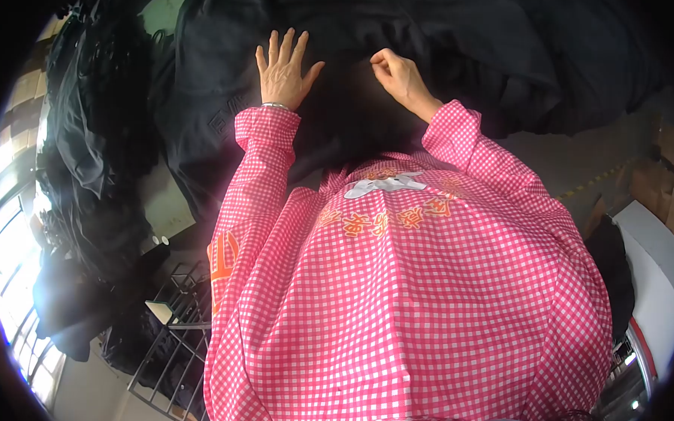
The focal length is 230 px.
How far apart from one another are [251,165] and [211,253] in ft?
0.457

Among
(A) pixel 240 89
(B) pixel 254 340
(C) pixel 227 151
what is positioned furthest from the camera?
(C) pixel 227 151

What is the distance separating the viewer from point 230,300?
0.193 meters

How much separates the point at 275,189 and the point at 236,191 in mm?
58

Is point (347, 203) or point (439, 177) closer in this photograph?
point (347, 203)

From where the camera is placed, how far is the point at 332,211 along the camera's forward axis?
0.778 feet

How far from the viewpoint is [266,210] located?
1.018 feet

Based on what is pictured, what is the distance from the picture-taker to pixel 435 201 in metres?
0.201

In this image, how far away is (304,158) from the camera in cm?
49.3

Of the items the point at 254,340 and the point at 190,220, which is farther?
the point at 190,220

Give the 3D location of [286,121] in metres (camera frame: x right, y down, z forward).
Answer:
(-0.078, -0.137, 0.330)

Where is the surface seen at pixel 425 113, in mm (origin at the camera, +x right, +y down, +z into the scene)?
(137, -154, 323)

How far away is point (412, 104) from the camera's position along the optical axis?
32.4 cm

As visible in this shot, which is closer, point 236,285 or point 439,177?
point 236,285

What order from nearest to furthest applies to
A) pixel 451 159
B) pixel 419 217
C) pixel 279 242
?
pixel 419 217 < pixel 279 242 < pixel 451 159

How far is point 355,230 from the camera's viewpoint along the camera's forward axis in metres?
0.208

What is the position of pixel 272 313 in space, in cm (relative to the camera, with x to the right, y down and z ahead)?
(-5.5, 8.6, 17.5)

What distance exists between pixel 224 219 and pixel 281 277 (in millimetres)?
160

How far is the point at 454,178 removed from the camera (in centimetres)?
26.3

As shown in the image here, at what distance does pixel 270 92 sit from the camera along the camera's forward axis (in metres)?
0.342

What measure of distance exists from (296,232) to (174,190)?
0.610 metres

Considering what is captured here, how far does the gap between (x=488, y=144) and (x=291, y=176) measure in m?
0.409

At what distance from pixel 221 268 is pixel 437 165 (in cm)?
45.4
